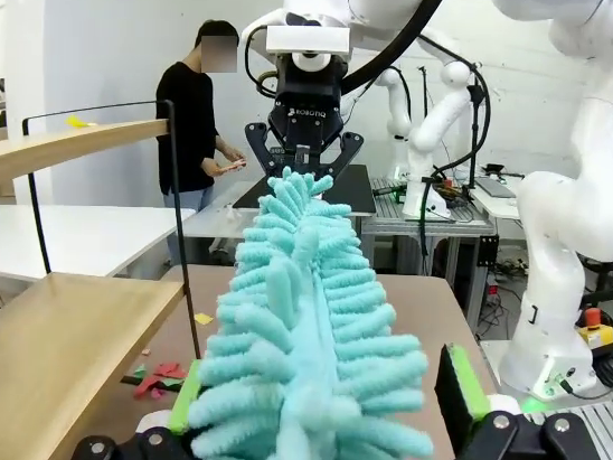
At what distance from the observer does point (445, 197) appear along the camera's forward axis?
6.136 ft

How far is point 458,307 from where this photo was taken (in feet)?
2.308

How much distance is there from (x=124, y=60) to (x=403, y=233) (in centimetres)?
184.2

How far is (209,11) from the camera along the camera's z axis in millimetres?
2883

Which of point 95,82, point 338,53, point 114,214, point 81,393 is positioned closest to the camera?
point 81,393

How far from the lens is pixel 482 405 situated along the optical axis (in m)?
0.102

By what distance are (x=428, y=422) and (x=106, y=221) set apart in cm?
112.3

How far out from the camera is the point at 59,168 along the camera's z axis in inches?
61.73

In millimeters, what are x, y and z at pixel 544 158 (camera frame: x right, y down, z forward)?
(2038, -623, 3030)

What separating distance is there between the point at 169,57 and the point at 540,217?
279.7 cm

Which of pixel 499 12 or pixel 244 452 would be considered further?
pixel 499 12

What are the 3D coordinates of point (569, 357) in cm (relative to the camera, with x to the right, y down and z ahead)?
(48.4, 23.0, 60.7)

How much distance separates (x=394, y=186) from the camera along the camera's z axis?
2.144 m

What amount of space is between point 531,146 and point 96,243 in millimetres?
3263

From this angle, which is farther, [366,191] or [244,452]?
[366,191]

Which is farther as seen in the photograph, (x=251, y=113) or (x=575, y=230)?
(x=251, y=113)

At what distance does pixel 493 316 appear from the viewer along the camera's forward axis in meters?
2.315

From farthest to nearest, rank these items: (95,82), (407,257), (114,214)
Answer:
(407,257)
(95,82)
(114,214)

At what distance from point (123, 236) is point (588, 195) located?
1.092m

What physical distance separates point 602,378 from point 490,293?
1848mm

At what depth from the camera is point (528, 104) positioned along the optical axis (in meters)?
2.896

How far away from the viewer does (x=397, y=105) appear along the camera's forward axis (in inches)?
88.08

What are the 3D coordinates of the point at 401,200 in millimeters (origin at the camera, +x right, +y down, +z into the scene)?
(461, -143, 1937)
